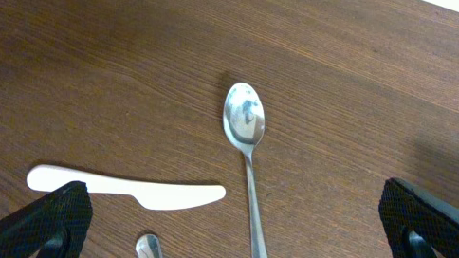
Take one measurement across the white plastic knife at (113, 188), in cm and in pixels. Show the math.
True size ~ 17.1 cm
Endpoints: (26, 178), (215, 201)
Size in the image = sqrt((215 - 26)**2 + (201 - 178)**2) = 190 px
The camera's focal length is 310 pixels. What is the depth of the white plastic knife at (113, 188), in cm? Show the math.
Depth = focal length * true size / size in the image = 310 * 17.1 / 190 = 27.9 cm
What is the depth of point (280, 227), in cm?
27.2
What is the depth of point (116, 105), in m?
0.31
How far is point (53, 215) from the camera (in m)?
0.08
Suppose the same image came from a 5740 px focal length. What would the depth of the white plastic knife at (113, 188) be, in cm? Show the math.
Depth = focal length * true size / size in the image = 5740 * 17.1 / 190 = 516.6 cm
